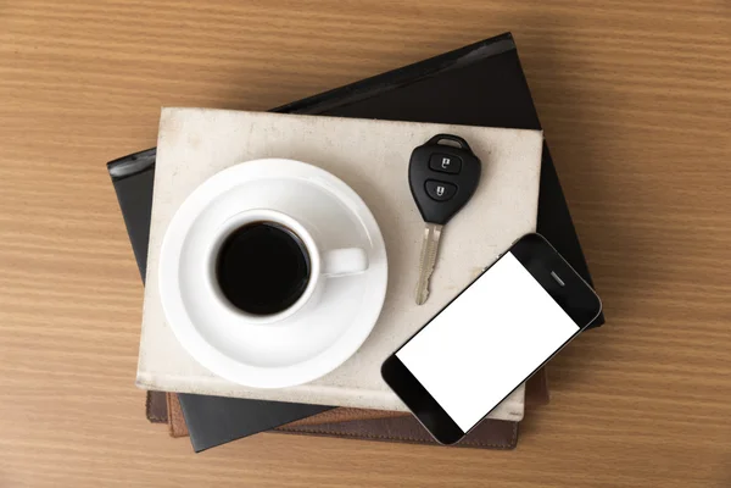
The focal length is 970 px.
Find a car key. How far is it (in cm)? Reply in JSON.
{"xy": [440, 193], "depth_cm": 50.7}
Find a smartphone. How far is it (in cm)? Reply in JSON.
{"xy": [491, 337], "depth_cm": 52.7}
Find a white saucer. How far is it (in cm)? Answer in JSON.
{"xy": [297, 332], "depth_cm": 50.4}
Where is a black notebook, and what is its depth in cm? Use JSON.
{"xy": [378, 96], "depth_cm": 55.5}
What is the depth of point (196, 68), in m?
0.588
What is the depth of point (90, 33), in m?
0.588
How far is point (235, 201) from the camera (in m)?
0.504
